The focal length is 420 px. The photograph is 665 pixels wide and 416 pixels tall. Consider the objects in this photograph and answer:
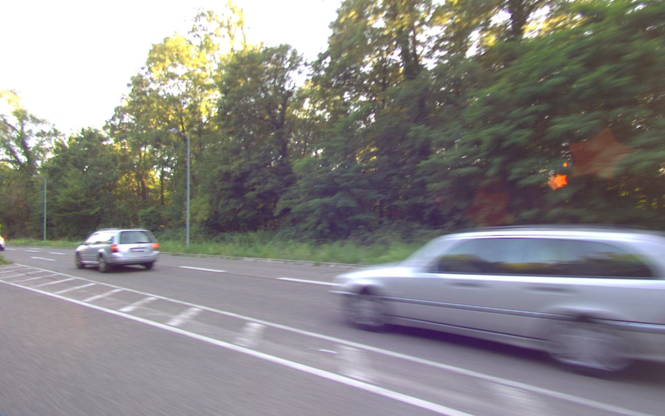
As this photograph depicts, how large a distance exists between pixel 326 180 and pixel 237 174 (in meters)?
7.11

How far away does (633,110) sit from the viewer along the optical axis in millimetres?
13616

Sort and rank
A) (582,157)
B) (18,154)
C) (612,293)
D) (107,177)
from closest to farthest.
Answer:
(612,293), (582,157), (107,177), (18,154)

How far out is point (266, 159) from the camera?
29.9m

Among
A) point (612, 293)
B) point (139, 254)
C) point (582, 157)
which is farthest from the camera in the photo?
point (582, 157)

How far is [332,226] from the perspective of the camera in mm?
25108

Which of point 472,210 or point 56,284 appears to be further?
point 472,210

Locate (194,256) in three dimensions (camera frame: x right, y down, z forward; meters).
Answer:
(-7.51, 2.59, 22.77)

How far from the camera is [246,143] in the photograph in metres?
30.3

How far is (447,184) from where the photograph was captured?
1788 centimetres

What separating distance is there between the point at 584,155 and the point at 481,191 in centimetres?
443

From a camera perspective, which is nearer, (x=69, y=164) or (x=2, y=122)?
(x=69, y=164)

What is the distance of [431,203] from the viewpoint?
21336 mm

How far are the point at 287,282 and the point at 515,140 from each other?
31.7 feet

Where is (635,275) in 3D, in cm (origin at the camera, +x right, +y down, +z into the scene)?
(324, 71, 442)

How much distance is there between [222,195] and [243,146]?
636 centimetres

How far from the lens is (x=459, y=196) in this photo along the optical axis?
19205 millimetres

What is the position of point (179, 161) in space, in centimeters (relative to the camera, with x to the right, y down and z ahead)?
(-1373, -402, 3802)

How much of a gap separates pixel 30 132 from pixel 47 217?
17.7m

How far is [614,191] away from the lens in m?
16.3

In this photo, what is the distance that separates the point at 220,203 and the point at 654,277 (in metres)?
31.2

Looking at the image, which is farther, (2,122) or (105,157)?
(2,122)

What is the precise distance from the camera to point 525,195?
1762 centimetres
